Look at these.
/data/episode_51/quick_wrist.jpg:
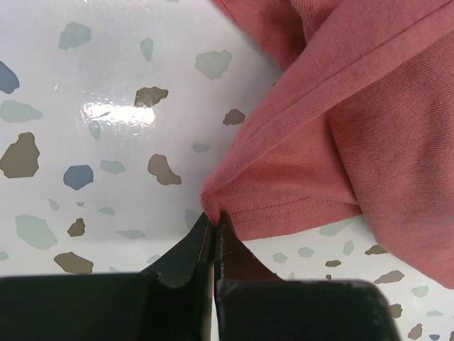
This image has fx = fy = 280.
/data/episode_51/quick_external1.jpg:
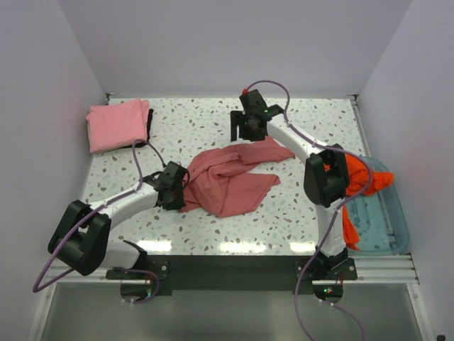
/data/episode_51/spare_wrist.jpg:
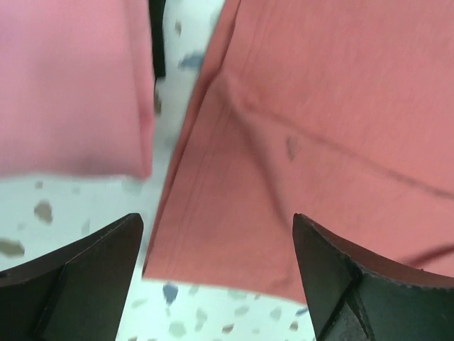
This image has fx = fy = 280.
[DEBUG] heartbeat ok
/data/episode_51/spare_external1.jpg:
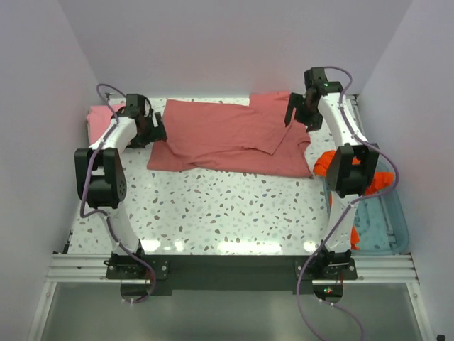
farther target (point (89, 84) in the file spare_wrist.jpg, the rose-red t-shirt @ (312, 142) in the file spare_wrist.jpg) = the rose-red t-shirt @ (312, 142) in the file spare_wrist.jpg
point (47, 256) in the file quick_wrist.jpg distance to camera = 0.153 m
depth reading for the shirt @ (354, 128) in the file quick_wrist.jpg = 0.109 m
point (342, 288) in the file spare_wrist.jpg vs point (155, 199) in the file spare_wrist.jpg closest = point (342, 288) in the file spare_wrist.jpg
